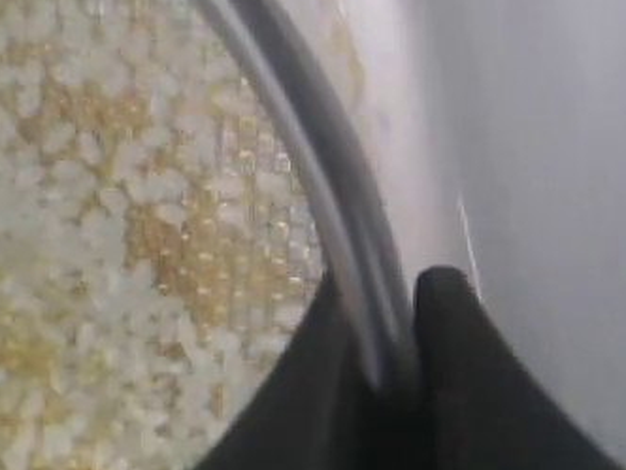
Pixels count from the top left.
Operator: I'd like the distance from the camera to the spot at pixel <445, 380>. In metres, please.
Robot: 0.091 metres
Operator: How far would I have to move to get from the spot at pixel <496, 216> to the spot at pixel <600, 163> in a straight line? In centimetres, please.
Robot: 2.3 centimetres
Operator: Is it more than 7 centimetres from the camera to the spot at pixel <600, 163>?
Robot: Yes
